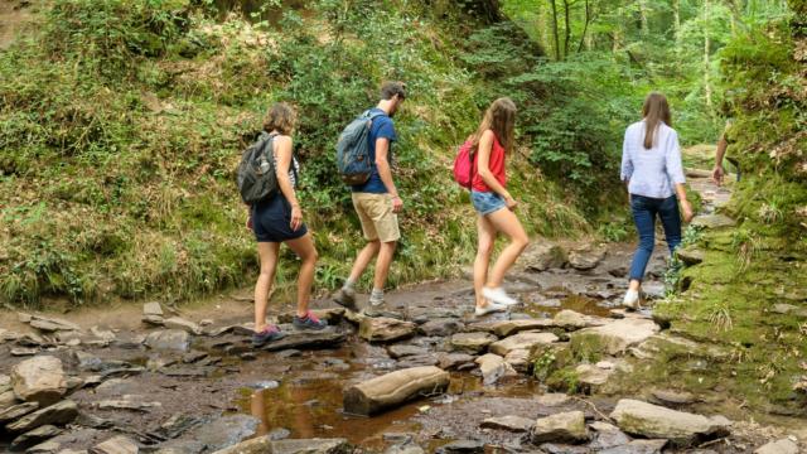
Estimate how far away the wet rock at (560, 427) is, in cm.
423.8
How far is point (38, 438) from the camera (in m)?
4.359
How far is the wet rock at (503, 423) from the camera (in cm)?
445.7
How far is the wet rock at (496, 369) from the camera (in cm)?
571.9
